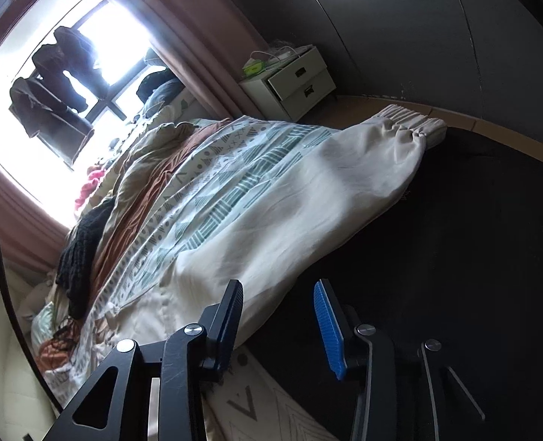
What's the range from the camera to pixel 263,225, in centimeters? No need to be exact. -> ~18 centimeters
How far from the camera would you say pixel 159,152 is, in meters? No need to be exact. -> ~0.92 meters
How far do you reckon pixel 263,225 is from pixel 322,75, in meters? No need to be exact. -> ~1.35 meters
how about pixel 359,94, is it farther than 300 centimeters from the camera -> No
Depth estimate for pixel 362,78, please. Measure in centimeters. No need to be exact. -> ~108 centimeters
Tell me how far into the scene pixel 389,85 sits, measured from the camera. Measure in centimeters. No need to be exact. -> ~98 centimeters
